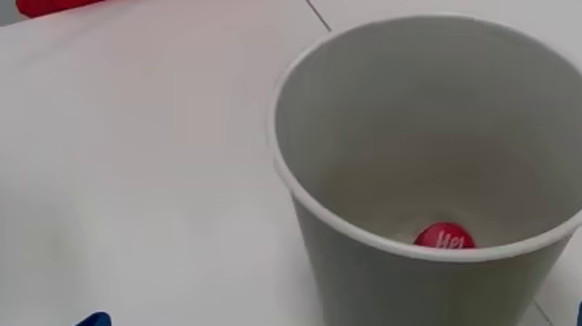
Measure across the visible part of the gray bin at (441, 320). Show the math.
Real span ≈ 19.3 cm
Opposite edges: (279, 88), (547, 274)
Span in pixels = sqrt((547 - 279)^2 + (274 - 88)^2) = 326 px
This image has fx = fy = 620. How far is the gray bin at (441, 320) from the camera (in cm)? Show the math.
Depth = focal length * real span / span in pixels = 620 * 19.3 / 326 = 36.7 cm
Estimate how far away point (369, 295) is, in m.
0.359
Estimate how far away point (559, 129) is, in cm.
42.3
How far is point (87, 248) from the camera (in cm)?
56.8
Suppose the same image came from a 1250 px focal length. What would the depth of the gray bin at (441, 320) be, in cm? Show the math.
Depth = focal length * real span / span in pixels = 1250 * 19.3 / 326 = 74.0 cm
